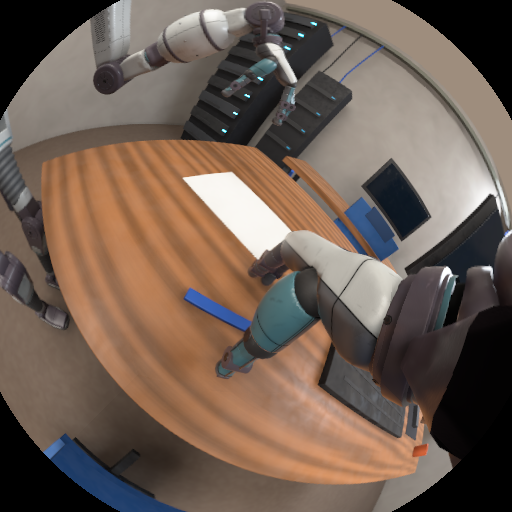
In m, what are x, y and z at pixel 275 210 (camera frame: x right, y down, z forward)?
(0.055, -0.129, 0.480)

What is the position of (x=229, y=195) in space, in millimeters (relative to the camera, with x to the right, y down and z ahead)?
(-62, -141, 387)

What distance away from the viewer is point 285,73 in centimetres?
22.1

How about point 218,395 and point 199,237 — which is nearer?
point 218,395

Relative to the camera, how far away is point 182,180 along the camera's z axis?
1.075ft

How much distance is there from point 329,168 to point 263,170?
5.384ft

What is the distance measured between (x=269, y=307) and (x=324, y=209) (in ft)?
7.398

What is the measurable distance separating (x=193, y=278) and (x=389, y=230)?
1.287 m

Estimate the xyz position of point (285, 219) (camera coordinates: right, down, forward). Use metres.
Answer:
(0.084, -0.104, 0.484)

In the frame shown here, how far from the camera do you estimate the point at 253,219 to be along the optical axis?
0.386 meters

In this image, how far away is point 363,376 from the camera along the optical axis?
277mm

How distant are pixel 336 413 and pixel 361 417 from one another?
12.0 cm

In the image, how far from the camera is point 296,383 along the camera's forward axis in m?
0.217

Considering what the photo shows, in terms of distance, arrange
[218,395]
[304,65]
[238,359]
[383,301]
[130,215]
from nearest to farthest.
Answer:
[383,301], [238,359], [218,395], [130,215], [304,65]

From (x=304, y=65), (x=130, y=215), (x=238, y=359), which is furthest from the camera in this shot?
(x=304, y=65)

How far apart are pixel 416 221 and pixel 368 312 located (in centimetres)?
172.6

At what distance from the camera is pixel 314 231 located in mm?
563

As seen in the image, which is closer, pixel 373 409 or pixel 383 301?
pixel 383 301

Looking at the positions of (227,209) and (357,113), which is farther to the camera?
(357,113)

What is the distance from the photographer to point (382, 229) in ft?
3.282

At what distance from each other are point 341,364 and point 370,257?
302 mm

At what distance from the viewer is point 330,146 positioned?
1679mm

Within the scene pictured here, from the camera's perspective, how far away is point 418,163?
118.3cm
